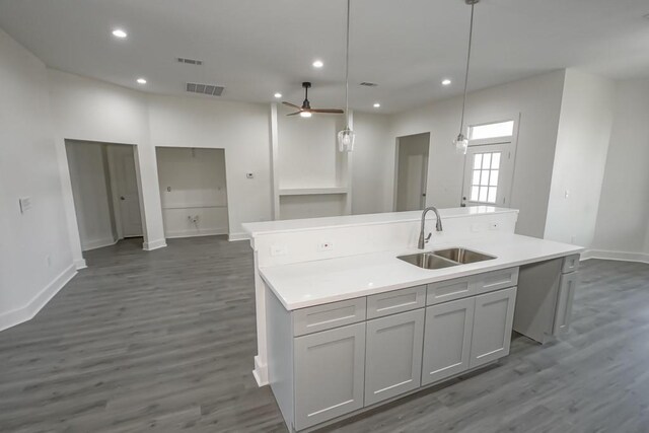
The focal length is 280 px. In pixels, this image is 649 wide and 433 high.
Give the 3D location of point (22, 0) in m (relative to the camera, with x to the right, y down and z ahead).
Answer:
(-2.60, -1.86, 2.45)

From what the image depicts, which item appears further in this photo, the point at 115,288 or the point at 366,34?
the point at 115,288

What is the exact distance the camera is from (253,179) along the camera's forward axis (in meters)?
6.51

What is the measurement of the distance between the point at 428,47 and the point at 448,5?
0.94m

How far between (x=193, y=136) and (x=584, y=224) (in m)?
7.55

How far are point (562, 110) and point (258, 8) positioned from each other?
4.36 meters

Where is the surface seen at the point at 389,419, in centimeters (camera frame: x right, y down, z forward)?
(42, 130, 182)

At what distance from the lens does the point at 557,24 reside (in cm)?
289

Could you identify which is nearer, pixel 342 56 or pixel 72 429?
pixel 72 429

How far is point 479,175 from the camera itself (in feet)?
17.7

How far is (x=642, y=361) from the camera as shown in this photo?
239 centimetres

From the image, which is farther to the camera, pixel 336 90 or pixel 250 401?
pixel 336 90

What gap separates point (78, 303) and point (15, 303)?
0.53m

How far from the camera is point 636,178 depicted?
4789mm

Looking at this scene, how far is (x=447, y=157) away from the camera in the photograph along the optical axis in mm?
5977

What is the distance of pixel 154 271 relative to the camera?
4.46 meters

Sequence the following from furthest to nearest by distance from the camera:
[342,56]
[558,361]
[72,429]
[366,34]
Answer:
[342,56], [366,34], [558,361], [72,429]

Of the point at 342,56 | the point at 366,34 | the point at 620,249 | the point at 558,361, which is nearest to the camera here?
the point at 558,361

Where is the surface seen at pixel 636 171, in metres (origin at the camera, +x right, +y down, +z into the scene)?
(5.23, -0.75, 4.78)

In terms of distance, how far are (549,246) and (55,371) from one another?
4.30m

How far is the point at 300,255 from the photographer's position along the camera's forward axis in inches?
83.0

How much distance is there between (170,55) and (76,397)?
3747 mm

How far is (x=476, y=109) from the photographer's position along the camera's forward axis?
5320 mm
